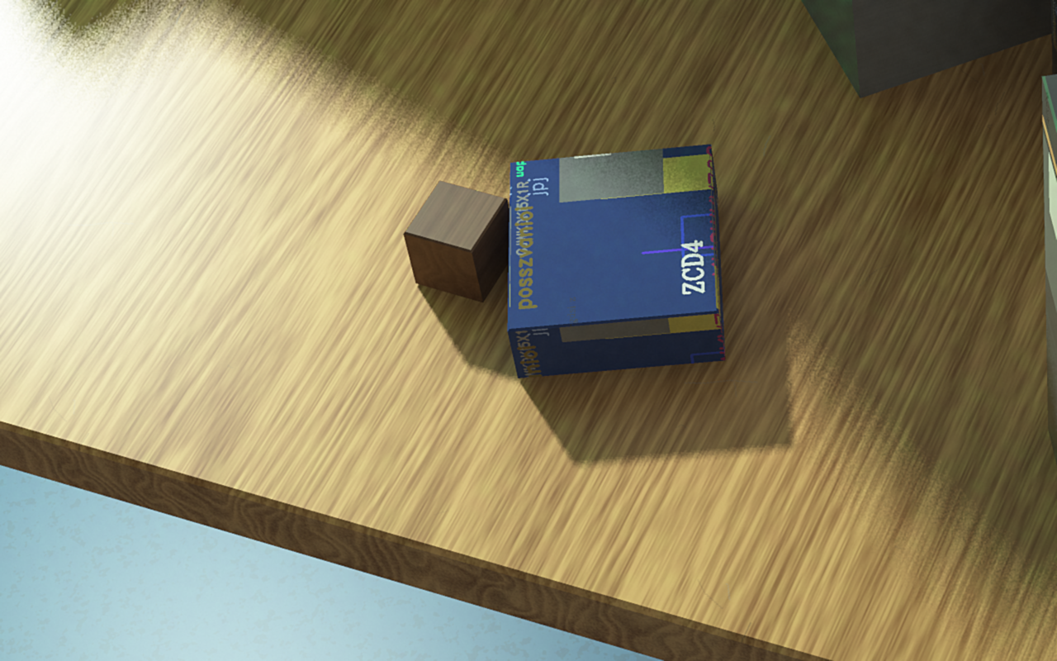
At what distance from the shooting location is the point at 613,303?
3.606 feet

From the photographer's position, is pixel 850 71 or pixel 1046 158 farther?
pixel 850 71

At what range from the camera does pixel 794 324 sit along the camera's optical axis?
1118mm

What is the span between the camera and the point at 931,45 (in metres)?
1.182

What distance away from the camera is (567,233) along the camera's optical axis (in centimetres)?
112.6

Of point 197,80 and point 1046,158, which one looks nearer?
point 1046,158

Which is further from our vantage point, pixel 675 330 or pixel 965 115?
pixel 965 115

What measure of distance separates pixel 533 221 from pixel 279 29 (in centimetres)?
19.1

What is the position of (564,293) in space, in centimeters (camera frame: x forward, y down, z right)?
(110.6, -1.4, 1.3)

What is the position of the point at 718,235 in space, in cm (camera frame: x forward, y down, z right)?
(113.8, -3.6, 7.2)

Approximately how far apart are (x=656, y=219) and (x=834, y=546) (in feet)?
0.498

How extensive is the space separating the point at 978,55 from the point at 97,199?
359 mm

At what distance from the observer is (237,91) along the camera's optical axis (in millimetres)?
1244

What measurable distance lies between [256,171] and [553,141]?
0.121 metres

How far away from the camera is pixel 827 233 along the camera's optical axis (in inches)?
45.09

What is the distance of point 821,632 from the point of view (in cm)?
102.5

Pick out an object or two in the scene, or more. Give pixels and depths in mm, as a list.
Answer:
- box [614, 262]: 1113 mm

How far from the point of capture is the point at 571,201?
3.728 ft
